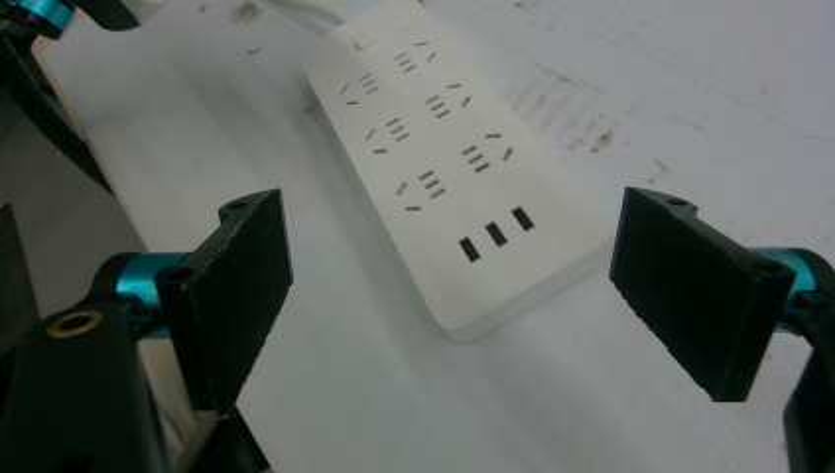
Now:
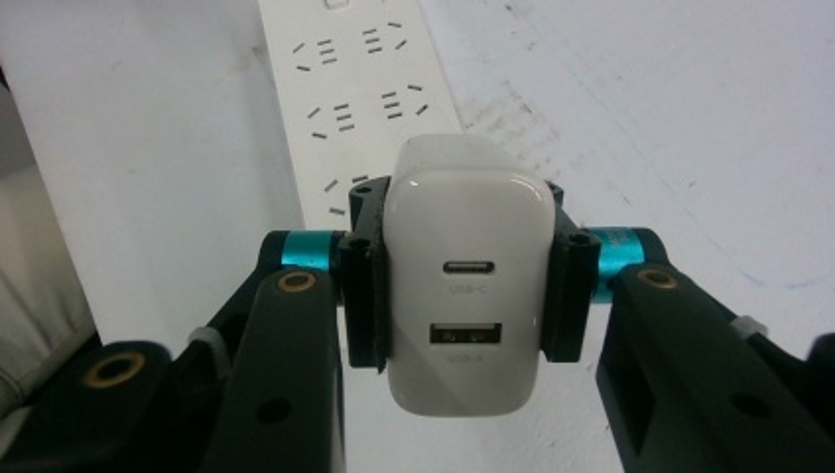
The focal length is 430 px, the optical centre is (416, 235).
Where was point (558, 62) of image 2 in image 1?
[581, 31]
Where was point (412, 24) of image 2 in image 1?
[436, 39]
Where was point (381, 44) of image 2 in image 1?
[413, 62]
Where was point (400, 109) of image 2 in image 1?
[446, 107]
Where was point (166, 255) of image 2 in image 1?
hidden
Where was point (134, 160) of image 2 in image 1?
hidden
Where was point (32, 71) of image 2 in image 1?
[138, 184]
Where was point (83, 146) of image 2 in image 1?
[185, 229]
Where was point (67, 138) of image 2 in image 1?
[172, 227]
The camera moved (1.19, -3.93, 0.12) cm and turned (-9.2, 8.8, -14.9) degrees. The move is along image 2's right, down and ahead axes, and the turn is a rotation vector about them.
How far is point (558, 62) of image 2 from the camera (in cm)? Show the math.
Same point in image 1: (581, 31)
Lens distortion: small
Without the rotation = (581, 31) rotated by (9.2, -8.8, 14.9) degrees = (576, -1)
Shift in y = -1 - 62 = -63 px
Pixels from centre = -1 - 235 = -236 px
Depth = (focal length × move down - pixels from centre × move ahead) / shift = (430 × (-3.93) - (-236) × 0.12) / (-63) = (-1689.9 - (-28.32)) / (-63) = -1661.58 / (-63) = 26.4 cm
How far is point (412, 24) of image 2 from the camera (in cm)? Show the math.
Same point in image 1: (436, 39)
Lens distortion: small
Without the rotation = (436, 39) rotated by (9.2, -8.8, 14.9) degrees = (433, -46)
Shift in y = -46 - 24 = -70 px
Pixels from centre = -46 - 235 = -281 px
Depth = (focal length × move down - pixels from centre × move ahead) / shift = (430 × (-3.93) - (-281) × 0.12) / (-70) = (-1689.9 - (-33.72)) / (-70) = -1656.18 / (-70) = 23.7 cm
